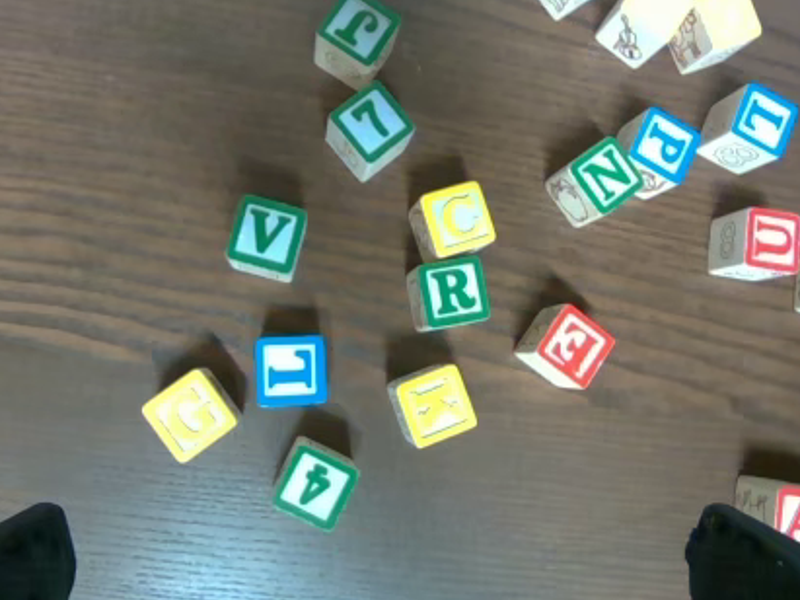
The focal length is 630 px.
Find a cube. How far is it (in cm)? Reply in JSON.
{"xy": [189, 413], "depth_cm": 27.1}
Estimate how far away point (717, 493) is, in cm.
33.1
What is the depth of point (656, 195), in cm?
33.8
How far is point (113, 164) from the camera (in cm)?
30.4
